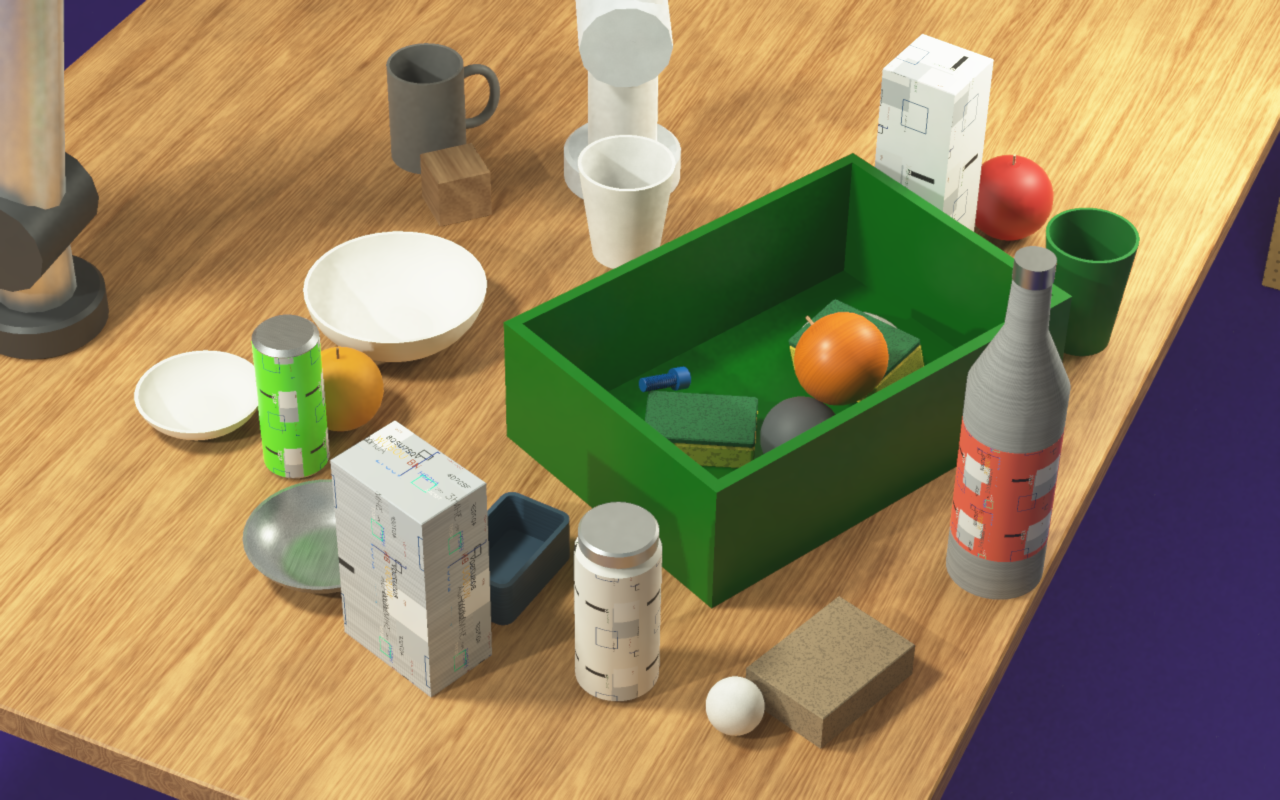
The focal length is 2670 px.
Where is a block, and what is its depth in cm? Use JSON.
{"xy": [456, 184], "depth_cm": 240.6}
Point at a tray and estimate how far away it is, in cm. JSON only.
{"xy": [523, 552], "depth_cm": 209.7}
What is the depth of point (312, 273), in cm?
229.4
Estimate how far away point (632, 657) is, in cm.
194.6
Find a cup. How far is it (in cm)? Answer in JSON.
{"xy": [1091, 272], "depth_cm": 222.7}
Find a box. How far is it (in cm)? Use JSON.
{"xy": [935, 124], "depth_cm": 226.1}
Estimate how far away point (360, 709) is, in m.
1.971
